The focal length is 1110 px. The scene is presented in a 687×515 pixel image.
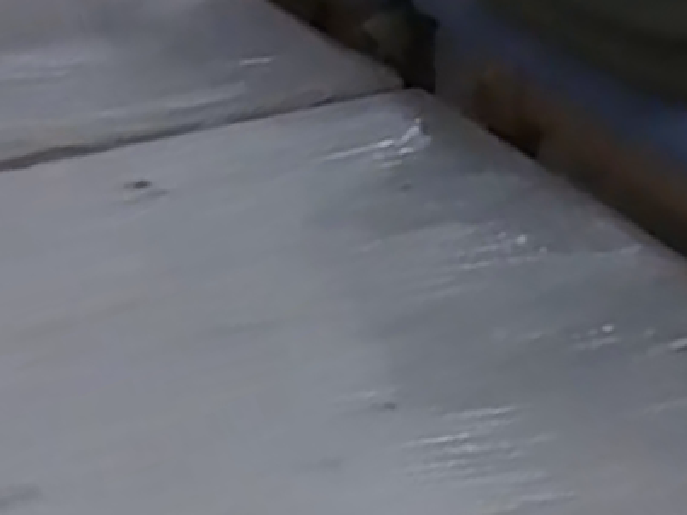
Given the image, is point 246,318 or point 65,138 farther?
point 65,138

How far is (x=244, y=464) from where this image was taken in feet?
3.14

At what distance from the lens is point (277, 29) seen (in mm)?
1732

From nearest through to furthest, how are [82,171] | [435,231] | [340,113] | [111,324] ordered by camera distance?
1. [111,324]
2. [435,231]
3. [82,171]
4. [340,113]

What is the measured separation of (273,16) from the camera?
5.912 feet

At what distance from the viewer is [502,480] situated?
3.124 feet

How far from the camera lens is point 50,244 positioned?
1.20 m

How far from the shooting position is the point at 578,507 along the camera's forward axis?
0.93 m

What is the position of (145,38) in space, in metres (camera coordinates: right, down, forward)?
(-0.312, -0.347, 1.721)

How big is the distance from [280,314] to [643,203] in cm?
51.7

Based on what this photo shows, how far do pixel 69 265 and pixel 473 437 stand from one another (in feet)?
1.47

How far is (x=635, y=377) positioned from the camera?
1.07m

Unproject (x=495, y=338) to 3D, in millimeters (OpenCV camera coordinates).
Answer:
(139, 74, 1104)

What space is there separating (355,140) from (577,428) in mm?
557

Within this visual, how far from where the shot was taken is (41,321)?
3.520 feet

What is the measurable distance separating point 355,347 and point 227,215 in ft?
0.90

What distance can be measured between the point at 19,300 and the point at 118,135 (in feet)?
1.28

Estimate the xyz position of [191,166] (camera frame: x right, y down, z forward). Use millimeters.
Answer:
(-189, -113, 1374)

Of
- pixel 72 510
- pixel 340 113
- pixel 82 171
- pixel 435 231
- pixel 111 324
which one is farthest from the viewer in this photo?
pixel 340 113

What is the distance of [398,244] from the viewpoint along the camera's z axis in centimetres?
121.5

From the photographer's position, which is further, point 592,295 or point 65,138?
point 65,138

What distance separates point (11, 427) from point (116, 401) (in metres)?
0.10

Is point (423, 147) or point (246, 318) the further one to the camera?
point (423, 147)
